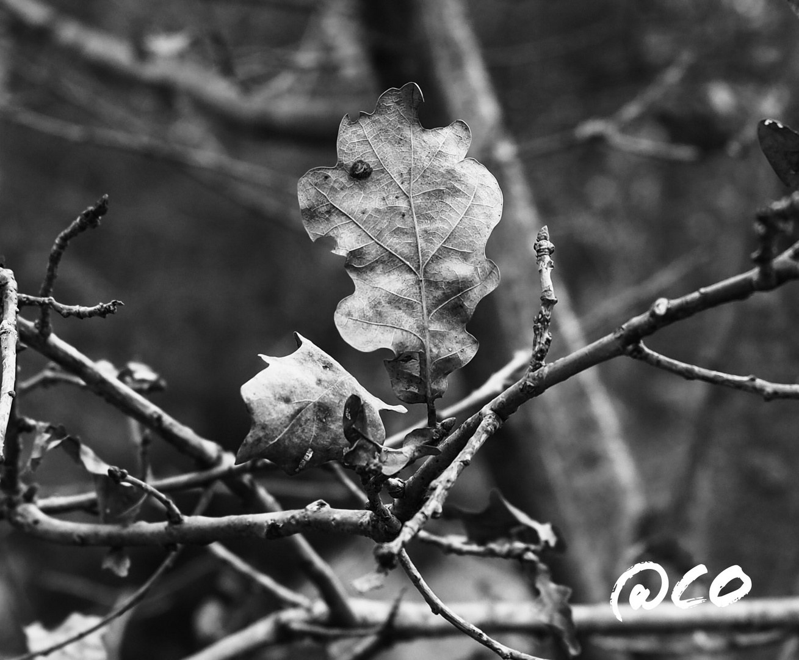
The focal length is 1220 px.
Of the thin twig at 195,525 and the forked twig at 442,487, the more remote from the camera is the thin twig.
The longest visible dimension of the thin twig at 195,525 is 4.4 in.
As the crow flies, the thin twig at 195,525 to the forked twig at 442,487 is 4.3 in.
